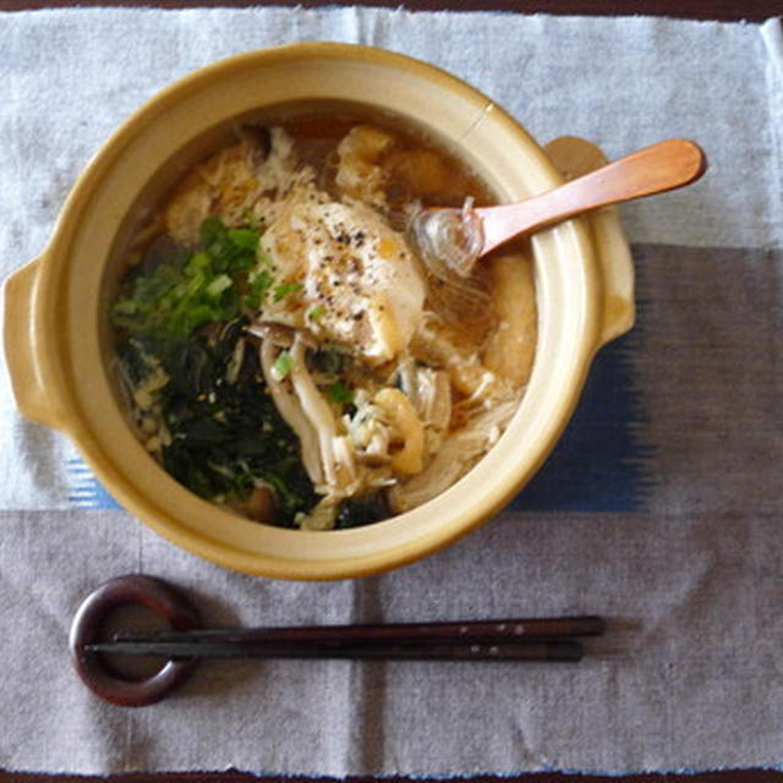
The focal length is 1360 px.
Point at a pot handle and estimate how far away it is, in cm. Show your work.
Pixel: (603, 239)
Edge pixels: (574, 136), (625, 332)
Size in pixels = √((625 − 574)² + (332 − 136)²) = 203 px
Real size ≈ 8.0 cm
Depth = focal length × real size / size in pixels = 1360 × 8.0 / 203 = 53.6 cm
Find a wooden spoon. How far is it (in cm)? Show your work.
Pixel: (556, 204)
Edge pixels: (419, 251), (702, 153)
Size in pixels = √((702 − 419)² + (251 − 153)²) = 299 px
Real size ≈ 11.7 cm
Depth = focal length × real size / size in pixels = 1360 × 11.7 / 299 = 53.2 cm
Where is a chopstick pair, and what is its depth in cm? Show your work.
Pixel: (374, 641)
Edge pixels: (88, 645), (602, 630)
Size in pixels = √((602 − 88)² + (645 − 630)²) = 514 px
Real size ≈ 22.0 cm
Depth = focal length × real size / size in pixels = 1360 × 22.0 / 514 = 58.2 cm
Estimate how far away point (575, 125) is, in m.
0.64
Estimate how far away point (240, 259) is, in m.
0.56
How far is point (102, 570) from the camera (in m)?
0.60
